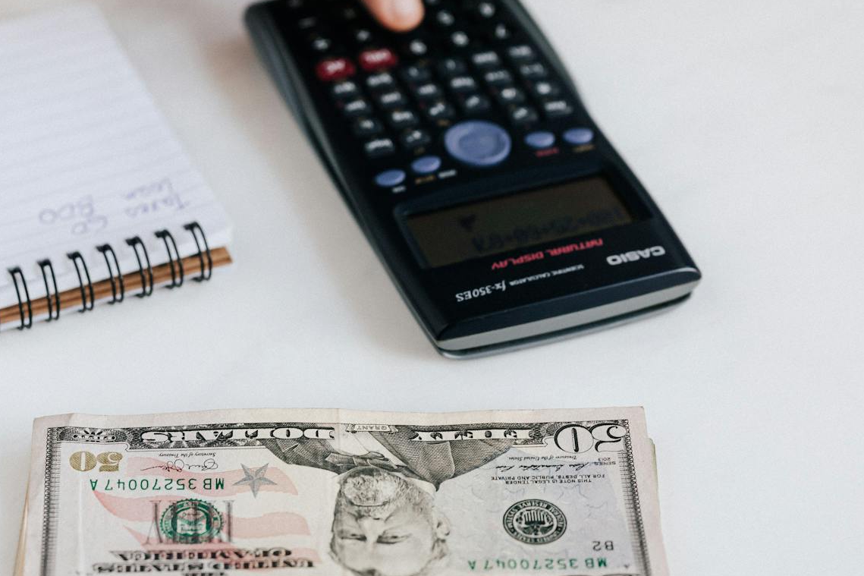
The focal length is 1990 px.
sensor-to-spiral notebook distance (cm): 58
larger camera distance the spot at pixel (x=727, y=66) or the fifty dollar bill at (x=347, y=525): spot at pixel (x=727, y=66)
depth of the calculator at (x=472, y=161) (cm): 58
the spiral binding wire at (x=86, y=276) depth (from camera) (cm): 55
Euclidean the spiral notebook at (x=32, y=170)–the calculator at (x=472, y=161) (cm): 13
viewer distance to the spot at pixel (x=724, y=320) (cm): 55
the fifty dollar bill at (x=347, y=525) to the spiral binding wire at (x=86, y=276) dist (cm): 11
